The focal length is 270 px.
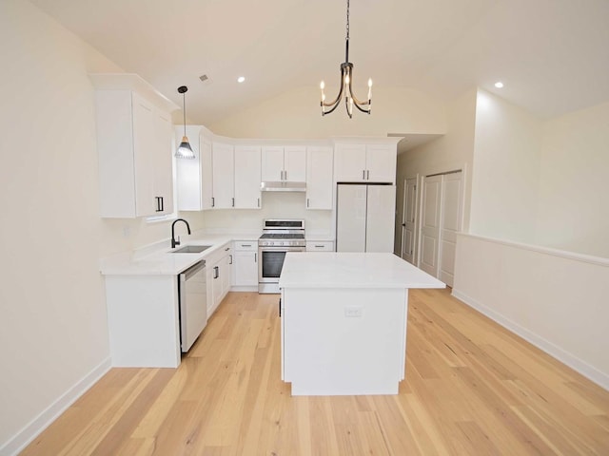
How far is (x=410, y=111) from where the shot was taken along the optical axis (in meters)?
4.86

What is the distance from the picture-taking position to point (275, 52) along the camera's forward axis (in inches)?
134

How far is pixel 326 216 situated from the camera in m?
4.98

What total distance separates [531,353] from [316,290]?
2.39 m

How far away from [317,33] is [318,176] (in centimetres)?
195

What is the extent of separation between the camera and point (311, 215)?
4.97 m

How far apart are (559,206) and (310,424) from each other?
4528mm

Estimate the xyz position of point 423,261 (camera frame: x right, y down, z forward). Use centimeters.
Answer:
(246, 69, 566)

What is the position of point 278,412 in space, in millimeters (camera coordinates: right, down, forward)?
(-184, 1304, 1937)

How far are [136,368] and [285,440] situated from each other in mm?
1550

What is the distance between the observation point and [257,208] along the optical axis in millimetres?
4605

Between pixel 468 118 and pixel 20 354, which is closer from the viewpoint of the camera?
pixel 20 354

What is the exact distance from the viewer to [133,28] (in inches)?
84.5

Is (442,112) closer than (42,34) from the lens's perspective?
No

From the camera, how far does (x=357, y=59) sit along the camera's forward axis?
4.00m

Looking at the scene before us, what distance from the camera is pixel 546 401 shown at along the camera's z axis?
206 cm

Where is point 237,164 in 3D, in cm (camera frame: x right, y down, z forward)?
(-110, -104, 450)

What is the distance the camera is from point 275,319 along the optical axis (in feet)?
11.4

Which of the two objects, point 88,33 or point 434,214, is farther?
point 434,214

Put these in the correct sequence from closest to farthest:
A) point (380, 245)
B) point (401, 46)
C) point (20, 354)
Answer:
point (20, 354), point (401, 46), point (380, 245)

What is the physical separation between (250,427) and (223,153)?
3.74 metres

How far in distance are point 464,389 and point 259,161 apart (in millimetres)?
3903

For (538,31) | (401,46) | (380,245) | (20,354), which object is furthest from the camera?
(380,245)
